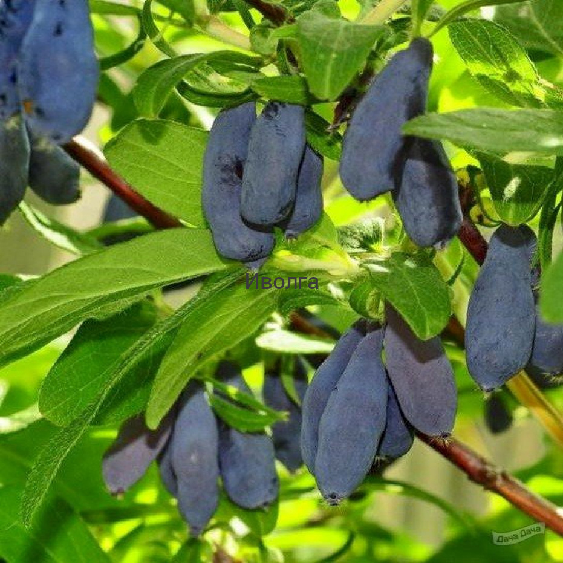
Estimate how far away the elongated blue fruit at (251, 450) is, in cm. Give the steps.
Opposite edges: (233, 363), (253, 509)
True size ≈ 2.5 cm
Size in the image = sqrt((253 - 233)^2 + (509 - 363)^2) = 147 px
Focal length ≈ 4240 px
Depth = focal length * true size / size in the image = 4240 * 2.5 / 147 = 72.1 cm
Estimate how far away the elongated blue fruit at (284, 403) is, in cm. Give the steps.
Opposite edges: (280, 361), (276, 456)
True size ≈ 1.7 cm
Size in the image = sqrt((280 - 276)^2 + (456 - 361)^2) = 95 px
Depth = focal length * true size / size in the image = 4240 * 1.7 / 95 = 75.9 cm
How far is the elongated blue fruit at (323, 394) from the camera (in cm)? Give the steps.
Opposite edges: (362, 321), (307, 469)
True size ≈ 2.5 cm
Size in the image = sqrt((362 - 307)^2 + (469 - 321)^2) = 158 px
Depth = focal length * true size / size in the image = 4240 * 2.5 / 158 = 67.1 cm
